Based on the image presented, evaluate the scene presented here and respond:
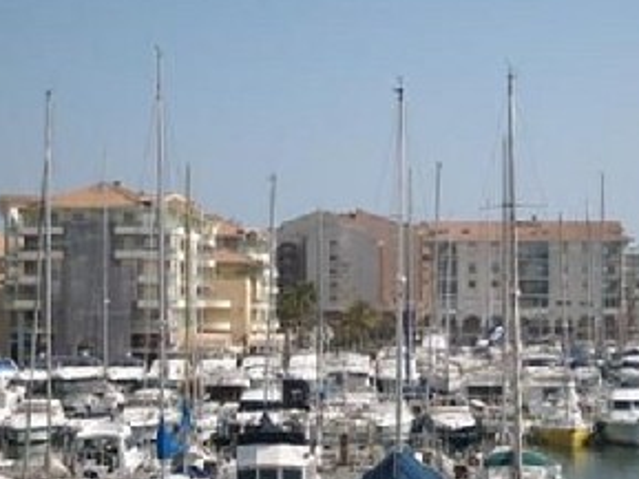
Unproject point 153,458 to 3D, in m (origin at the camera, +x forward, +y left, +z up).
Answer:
(43.01, 5.25, -6.92)

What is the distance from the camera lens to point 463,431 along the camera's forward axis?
183ft

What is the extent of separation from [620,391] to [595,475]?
1302 centimetres

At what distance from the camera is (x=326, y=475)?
4140 centimetres

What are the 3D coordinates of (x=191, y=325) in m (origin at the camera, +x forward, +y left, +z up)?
(53.14, 4.98, -3.35)

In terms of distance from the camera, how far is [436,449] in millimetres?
46287

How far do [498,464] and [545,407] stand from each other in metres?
20.7

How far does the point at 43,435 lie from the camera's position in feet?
163

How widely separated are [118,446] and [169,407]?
9219 millimetres

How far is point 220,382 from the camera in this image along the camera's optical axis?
68.4 m

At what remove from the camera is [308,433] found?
150 ft

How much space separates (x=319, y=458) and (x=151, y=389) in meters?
21.7

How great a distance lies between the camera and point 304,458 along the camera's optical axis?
34961mm

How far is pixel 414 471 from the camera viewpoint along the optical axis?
115ft

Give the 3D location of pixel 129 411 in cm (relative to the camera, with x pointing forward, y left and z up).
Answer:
(5344, 746, -676)

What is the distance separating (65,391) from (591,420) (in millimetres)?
24706

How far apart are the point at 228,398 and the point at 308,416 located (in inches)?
685

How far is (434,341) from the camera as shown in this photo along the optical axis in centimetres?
7453
